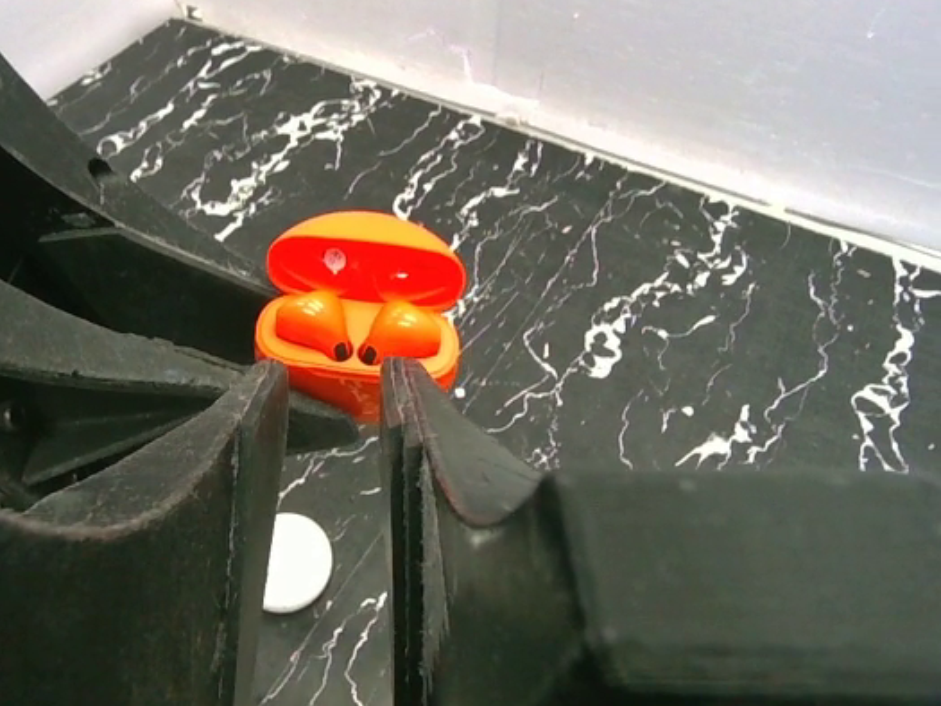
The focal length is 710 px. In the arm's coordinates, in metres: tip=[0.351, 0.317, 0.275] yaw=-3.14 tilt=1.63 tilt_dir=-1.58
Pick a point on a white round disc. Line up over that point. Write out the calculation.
White round disc: at (300, 570)
Where the gripper would land: (346, 442)
Offset right in the image ≈ -0.046 m
Offset up in the image ≈ 0.052 m (measured in the arm's xy plane; from this camera angle, the point appears below the landing spot)
Image right, in the arm's axes = (cos(yaw), sin(yaw)) = (cos(-3.14), sin(-3.14)) = (-1.000, -0.002)
Image up, in the arm's axes = (-sin(yaw), cos(yaw)) = (0.002, -1.000)
Move = offset right × image right + offset up × image up = -0.046 × (-1.000, -0.002) + 0.052 × (0.002, -1.000) = (0.046, -0.052) m
New position = tip + move = (0.351, 0.317) + (0.046, -0.052) = (0.397, 0.265) m
Length of the move = √(0.046² + (-0.052)²) = 0.069 m
Lined up before the move (within 0.02 m)? 0.069 ≥ 0.02, so no
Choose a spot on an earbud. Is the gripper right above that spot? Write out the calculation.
Earbud: at (310, 319)
Where the gripper would land: (346, 442)
Offset right in the image ≈ -0.006 m
Offset up in the image ≈ 0.017 m
Image right, in the arm's axes = (cos(yaw), sin(yaw)) = (cos(-3.14), sin(-3.14)) = (-1.000, -0.002)
Image up, in the arm's axes = (-sin(yaw), cos(yaw)) = (0.002, -1.000)
Move = offset right × image right + offset up × image up = -0.006 × (-1.000, -0.002) + 0.017 × (0.002, -1.000) = (0.006, -0.017) m
New position = tip + move = (0.351, 0.317) + (0.006, -0.017) = (0.357, 0.300) m
Length of the move = √(0.006² + (-0.017)²) = 0.018 m
Lined up (within 0.02 m)? 0.018 < 0.02, so yes
